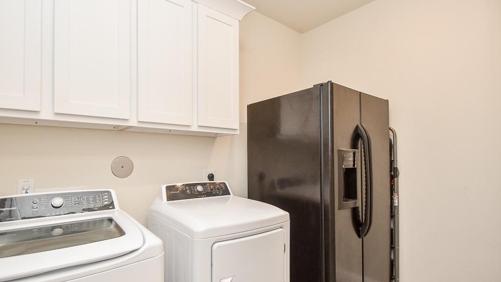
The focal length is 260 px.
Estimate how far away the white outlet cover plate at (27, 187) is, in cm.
145.7
